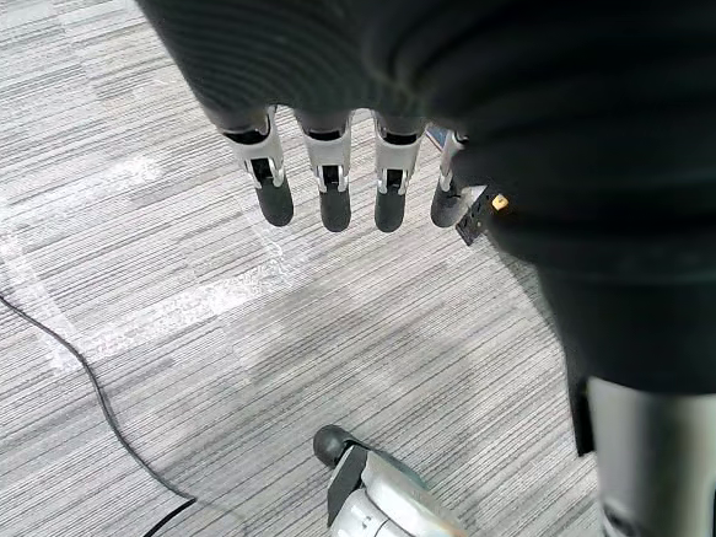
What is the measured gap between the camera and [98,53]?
755mm

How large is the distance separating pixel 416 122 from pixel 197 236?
1.944 ft

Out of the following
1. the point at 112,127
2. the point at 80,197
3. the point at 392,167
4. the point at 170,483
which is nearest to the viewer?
the point at 392,167

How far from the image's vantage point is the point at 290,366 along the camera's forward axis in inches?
22.37

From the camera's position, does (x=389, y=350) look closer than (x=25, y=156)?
Yes

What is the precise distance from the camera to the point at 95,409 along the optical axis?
0.52 metres

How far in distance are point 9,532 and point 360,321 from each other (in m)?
0.53

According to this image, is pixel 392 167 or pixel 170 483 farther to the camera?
pixel 170 483

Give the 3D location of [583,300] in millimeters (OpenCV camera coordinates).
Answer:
(30, 4, 47)

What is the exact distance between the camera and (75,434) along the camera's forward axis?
1.653 ft

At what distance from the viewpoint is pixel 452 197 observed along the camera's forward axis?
0.490 ft

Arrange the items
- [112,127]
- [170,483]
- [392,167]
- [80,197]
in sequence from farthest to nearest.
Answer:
[112,127]
[80,197]
[170,483]
[392,167]

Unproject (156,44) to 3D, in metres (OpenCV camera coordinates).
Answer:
(-0.403, -0.447, 0.779)

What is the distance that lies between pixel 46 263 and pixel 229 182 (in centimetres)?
30.3

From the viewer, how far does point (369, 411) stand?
55.7 cm

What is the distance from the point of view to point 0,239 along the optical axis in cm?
59.5

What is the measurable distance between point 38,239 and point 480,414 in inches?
29.56

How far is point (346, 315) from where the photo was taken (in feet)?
1.99

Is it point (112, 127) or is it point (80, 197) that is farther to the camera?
point (112, 127)

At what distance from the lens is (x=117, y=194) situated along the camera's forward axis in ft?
2.12

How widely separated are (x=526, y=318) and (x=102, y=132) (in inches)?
32.36

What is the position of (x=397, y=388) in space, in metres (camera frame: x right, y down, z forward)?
(0.062, 0.190, 0.573)

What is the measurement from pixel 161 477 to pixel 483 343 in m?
0.52
